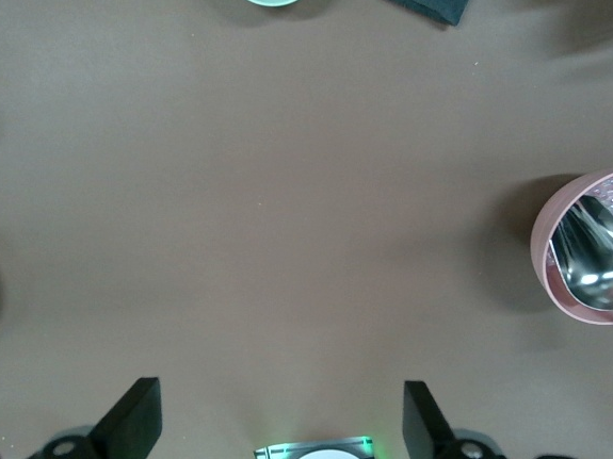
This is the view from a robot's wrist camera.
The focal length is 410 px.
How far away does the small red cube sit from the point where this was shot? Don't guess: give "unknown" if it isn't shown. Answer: unknown
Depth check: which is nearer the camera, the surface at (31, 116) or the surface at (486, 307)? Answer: The surface at (31, 116)
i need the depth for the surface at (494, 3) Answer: 46.7 centimetres
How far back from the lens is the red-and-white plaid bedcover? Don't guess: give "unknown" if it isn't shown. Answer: unknown
